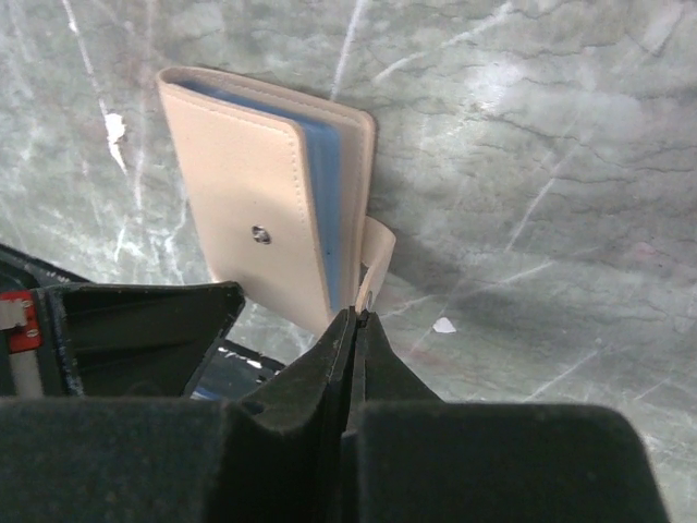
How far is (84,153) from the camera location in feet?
0.821

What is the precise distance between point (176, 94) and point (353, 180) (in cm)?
6.7

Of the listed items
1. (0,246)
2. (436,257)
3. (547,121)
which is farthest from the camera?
(0,246)

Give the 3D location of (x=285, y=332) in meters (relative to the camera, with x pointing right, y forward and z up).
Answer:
(-0.033, 0.257, -0.038)

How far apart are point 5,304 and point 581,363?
0.194m

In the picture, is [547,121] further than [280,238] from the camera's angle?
No

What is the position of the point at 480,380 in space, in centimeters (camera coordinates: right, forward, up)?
(5.8, 20.5, -5.2)

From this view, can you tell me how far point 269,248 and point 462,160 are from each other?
8.3 centimetres

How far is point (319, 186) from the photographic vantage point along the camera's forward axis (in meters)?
0.160

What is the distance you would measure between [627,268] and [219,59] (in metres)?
0.158

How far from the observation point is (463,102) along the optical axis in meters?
0.139

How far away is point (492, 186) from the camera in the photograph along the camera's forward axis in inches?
5.91

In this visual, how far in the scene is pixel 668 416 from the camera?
167 millimetres

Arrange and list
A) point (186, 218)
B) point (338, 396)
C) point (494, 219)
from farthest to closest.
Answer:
1. point (186, 218)
2. point (494, 219)
3. point (338, 396)

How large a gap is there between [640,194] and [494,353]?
0.088 metres

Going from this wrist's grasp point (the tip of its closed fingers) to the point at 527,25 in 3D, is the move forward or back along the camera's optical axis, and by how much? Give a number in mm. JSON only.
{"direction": "back", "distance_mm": 30}

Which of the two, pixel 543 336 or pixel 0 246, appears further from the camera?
pixel 0 246

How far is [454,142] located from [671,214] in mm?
66

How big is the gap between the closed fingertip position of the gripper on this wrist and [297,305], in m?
0.060

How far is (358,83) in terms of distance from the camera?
0.153 metres

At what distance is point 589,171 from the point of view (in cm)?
13.2

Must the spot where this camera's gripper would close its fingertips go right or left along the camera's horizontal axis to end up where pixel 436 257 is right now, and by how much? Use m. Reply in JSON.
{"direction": "right", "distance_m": 0.030}

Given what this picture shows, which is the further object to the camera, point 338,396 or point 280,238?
point 280,238

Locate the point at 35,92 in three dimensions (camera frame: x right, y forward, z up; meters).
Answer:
(-0.155, 0.241, 0.084)

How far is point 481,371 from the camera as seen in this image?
0.201 meters

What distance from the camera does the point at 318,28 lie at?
5.85 inches

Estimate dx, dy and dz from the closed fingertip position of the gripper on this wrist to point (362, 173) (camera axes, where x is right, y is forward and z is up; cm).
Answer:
(0.2, 1.6, 4.9)
